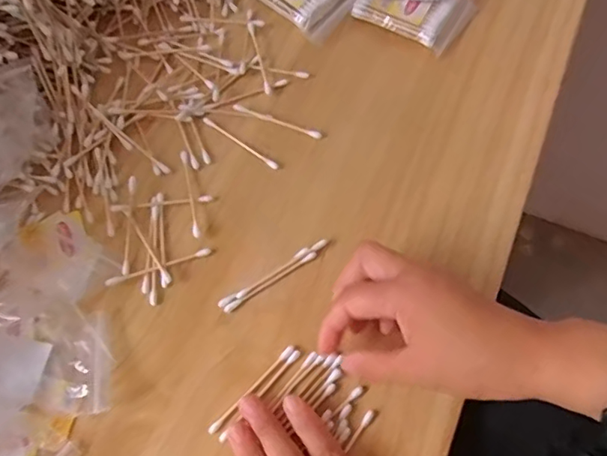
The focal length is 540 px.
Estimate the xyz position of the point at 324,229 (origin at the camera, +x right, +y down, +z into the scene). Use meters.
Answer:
(0.015, 0.001, 0.384)

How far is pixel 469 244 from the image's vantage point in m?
0.385

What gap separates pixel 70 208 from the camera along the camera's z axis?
394mm

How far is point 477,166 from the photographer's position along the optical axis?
1.351 ft

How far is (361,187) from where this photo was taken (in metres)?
0.404

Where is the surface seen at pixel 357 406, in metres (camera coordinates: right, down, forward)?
(0.033, 0.112, 0.337)

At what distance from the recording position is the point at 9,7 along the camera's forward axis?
0.378m

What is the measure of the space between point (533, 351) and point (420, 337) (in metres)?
0.055

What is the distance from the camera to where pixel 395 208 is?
0.396m

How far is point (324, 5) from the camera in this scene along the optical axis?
45.2 cm

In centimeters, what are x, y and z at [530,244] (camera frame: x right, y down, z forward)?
(40.7, 2.9, 96.6)

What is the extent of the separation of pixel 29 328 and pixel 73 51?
211mm

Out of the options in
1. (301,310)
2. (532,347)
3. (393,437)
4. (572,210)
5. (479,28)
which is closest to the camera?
(532,347)

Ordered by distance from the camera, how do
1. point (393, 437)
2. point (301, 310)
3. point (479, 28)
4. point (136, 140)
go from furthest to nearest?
point (479, 28) → point (136, 140) → point (301, 310) → point (393, 437)

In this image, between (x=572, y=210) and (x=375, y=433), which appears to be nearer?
(x=375, y=433)

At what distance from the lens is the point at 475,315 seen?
279 millimetres

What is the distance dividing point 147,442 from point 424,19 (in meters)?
0.373

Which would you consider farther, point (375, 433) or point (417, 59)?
point (417, 59)

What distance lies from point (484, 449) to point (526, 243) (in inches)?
25.71

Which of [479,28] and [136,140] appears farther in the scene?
[479,28]

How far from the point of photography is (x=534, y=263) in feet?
3.170

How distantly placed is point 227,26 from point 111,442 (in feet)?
1.084

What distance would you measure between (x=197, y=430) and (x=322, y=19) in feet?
1.100
